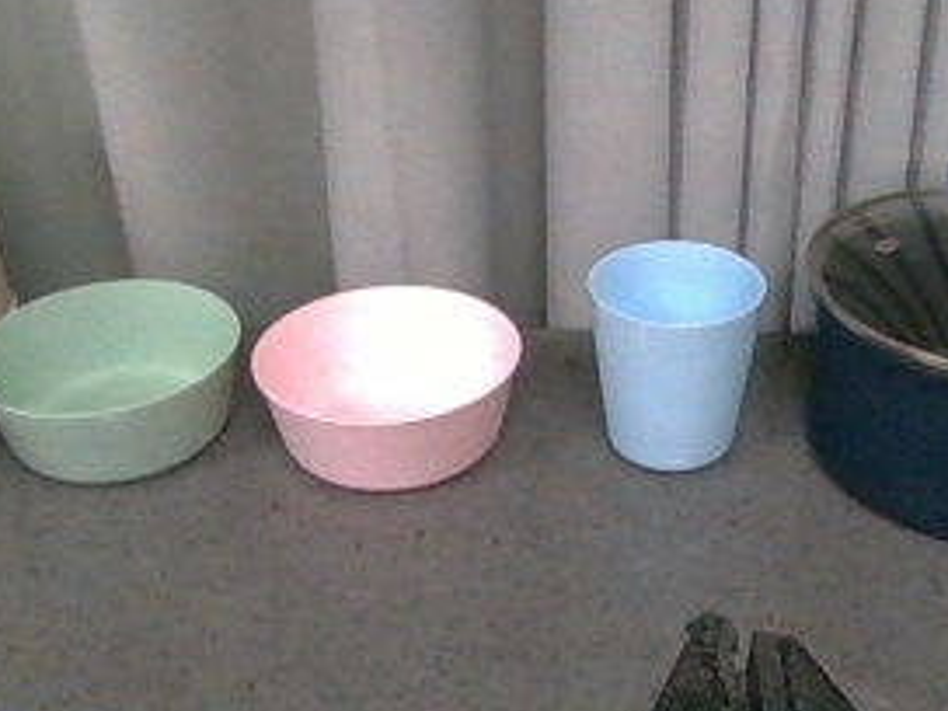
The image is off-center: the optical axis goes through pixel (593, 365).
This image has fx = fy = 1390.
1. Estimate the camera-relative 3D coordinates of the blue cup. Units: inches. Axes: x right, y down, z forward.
(1.3, 0.4, 23.1)
